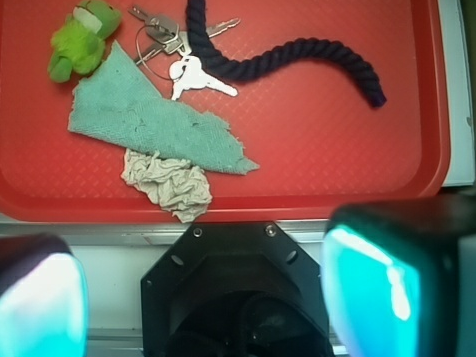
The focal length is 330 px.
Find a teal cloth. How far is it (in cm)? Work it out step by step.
Pixel: (152, 119)
Endpoints: (83, 79), (208, 170)
Size in the image = √((208 − 83)² + (170 − 79)²) = 155 px
Actual size ≈ 12.9 cm
Distance = focal length × actual size ÷ size in the image = 330 × 12.9 ÷ 155 = 27.5 cm
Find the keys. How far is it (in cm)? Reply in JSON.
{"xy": [182, 61], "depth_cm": 27.9}
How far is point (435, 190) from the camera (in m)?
0.28
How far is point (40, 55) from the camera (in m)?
0.28
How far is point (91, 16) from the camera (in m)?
0.25
